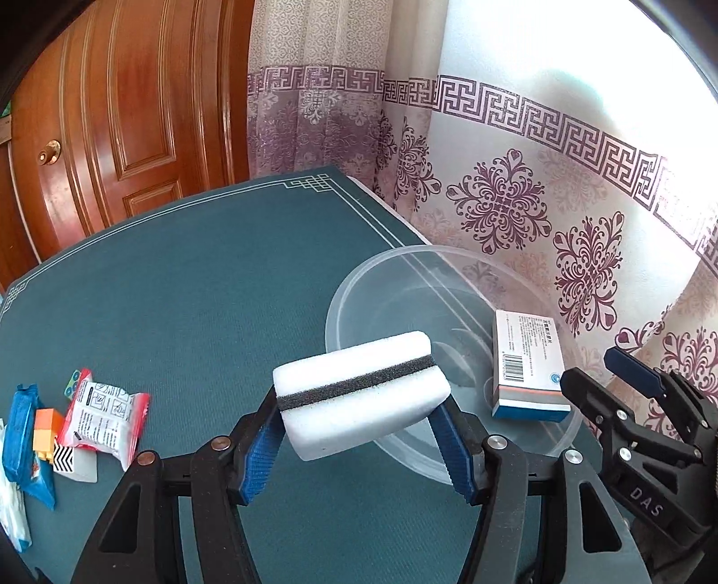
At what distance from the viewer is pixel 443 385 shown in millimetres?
92

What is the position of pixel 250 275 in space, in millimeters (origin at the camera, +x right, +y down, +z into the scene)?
(-113, -41, 266)

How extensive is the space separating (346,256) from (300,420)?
24.1 cm

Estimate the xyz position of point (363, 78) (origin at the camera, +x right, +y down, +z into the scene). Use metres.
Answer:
(0.004, -0.404, 0.344)

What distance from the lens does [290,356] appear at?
0.210 metres

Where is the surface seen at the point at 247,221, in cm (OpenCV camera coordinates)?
(-15.2, -12.5, 33.2)

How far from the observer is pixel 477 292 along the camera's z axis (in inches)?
11.09

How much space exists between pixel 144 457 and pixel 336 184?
46.1 cm

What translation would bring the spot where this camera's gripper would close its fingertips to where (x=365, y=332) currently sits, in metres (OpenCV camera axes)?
(0.004, -0.021, 0.095)

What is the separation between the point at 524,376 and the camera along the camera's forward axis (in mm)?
182

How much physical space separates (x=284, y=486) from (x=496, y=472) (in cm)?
13.5

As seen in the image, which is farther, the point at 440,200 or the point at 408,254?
the point at 440,200

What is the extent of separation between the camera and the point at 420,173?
319 millimetres

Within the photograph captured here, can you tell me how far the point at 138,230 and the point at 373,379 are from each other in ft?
1.434

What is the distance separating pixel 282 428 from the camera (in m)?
0.096

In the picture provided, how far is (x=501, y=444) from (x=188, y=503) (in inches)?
7.20

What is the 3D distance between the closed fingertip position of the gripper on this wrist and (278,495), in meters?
0.092

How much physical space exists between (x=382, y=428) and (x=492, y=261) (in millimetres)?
244

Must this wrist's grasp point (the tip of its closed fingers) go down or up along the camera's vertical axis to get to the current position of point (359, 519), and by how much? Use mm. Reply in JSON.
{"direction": "down", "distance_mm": 89}

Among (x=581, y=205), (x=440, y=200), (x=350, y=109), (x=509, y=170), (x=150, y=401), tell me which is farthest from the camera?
(x=350, y=109)

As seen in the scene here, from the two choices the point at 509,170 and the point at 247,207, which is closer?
the point at 509,170

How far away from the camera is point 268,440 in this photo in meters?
0.082

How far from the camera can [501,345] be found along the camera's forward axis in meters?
0.206

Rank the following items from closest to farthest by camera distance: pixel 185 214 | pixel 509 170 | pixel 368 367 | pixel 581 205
pixel 368 367
pixel 581 205
pixel 509 170
pixel 185 214

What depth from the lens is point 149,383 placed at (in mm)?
172

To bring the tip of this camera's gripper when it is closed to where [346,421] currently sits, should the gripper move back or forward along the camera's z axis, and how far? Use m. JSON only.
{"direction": "back", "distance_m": 0.049}

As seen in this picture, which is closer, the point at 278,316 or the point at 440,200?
the point at 278,316
